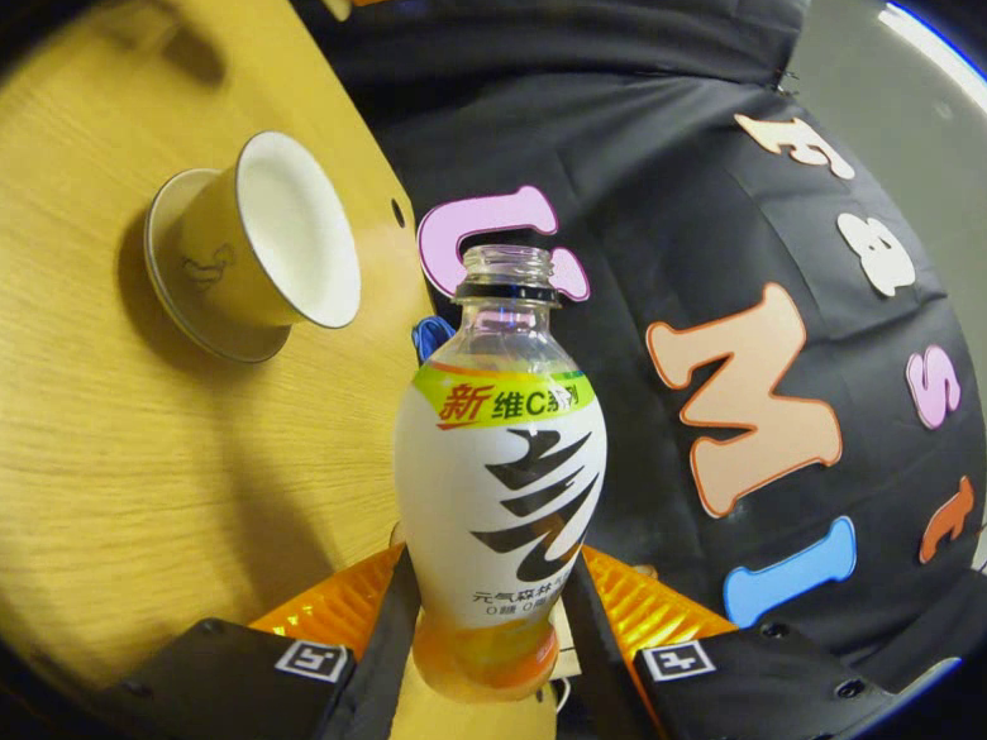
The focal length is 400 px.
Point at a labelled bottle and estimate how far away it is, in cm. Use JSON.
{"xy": [499, 421], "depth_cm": 8.0}
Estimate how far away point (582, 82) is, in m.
0.653
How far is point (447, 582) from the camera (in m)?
0.091
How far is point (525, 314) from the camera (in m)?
0.098
